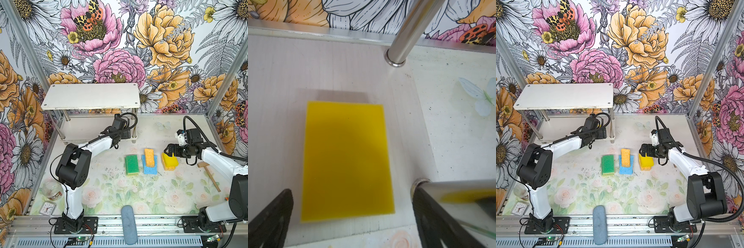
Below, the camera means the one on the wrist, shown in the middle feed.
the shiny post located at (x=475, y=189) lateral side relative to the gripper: Right
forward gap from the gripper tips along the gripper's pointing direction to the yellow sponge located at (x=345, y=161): 1.0 in
